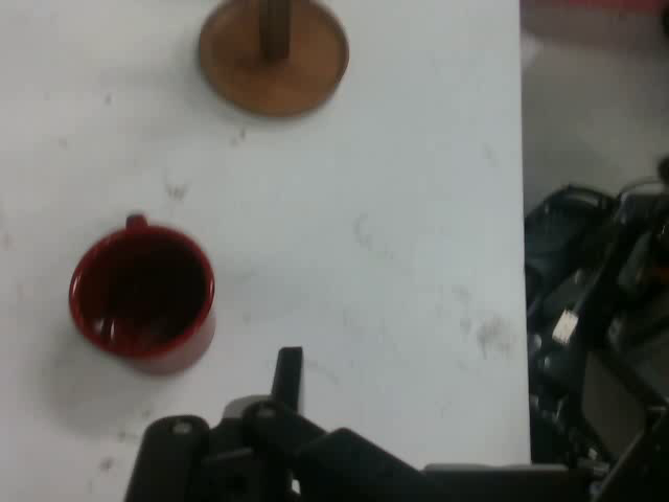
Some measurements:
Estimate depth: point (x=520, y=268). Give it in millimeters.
approximately 573 millimeters

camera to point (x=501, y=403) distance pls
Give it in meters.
approximately 0.523 meters

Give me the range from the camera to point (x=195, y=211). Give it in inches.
approximately 22.3 inches

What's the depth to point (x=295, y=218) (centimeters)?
approximately 57.2 centimeters

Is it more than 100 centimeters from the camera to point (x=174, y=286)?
no

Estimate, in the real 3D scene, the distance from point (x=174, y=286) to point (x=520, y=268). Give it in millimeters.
approximately 305 millimeters

